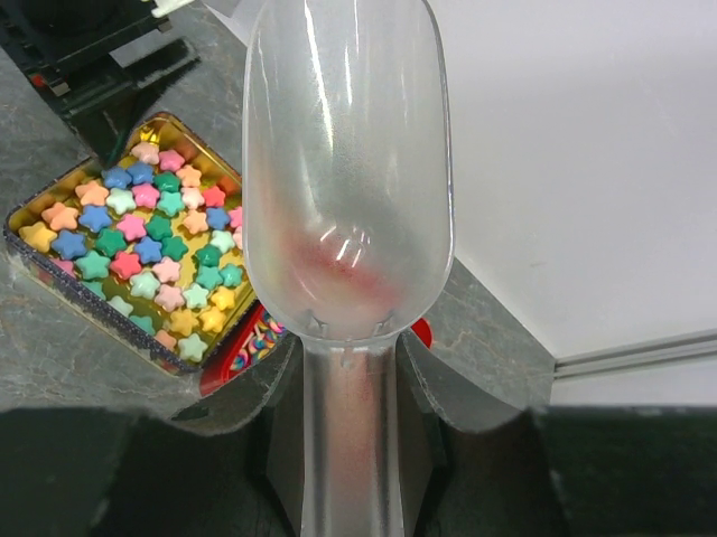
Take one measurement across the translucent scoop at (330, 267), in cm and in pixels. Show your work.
Actual size ≈ 5.9 cm
Edges: (248, 267), (449, 267)
Size in the image = 449 − 248 = 201 px
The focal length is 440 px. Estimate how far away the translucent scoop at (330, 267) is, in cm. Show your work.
Depth = focal length × actual size / size in the image = 440 × 5.9 / 201 = 12.9 cm
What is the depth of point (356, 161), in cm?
12.9
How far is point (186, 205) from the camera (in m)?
0.408
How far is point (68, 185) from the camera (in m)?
0.334
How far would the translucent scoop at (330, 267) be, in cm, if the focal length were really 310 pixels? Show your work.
Depth = focal length × actual size / size in the image = 310 × 5.9 / 201 = 9.1 cm
